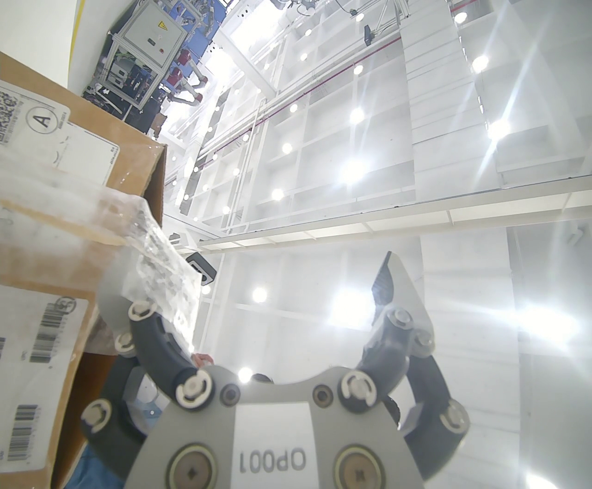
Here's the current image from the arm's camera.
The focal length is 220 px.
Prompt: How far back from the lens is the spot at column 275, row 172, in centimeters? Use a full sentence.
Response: From the viewpoint of this photo, the spot at column 275, row 172 is 810.7 centimeters away.

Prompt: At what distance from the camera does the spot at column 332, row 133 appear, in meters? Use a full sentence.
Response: Along the camera's viewing axis, the spot at column 332, row 133 is 7.054 meters out.

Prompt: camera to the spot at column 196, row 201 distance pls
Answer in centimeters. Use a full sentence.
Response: The spot at column 196, row 201 is at a depth of 938.7 centimeters.

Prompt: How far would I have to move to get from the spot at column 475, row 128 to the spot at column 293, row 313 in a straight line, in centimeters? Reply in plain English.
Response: Straight-line distance, the spot at column 475, row 128 to the spot at column 293, row 313: 626.9 centimeters.

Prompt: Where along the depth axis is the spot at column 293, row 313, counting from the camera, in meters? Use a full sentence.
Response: The estimated depth of the spot at column 293, row 313 from the camera is 6.774 meters.

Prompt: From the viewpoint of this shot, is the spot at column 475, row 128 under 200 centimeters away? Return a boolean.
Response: False

